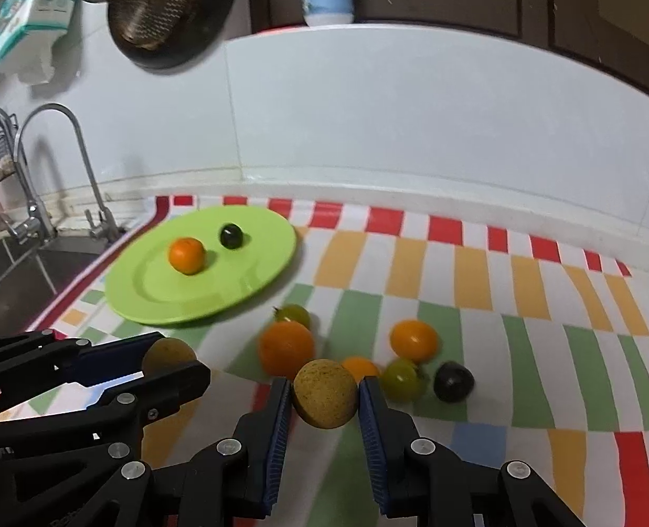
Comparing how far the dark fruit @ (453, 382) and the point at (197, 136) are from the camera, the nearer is the dark fruit @ (453, 382).
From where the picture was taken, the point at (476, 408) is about 19 cm away.
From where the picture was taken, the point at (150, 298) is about 29 cm away.
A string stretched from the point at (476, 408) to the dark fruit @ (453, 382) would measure 3 cm.
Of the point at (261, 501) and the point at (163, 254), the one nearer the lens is the point at (261, 501).
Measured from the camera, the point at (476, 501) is 6 cm away.
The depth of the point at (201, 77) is 37 cm.
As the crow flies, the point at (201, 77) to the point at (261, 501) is 46 cm.
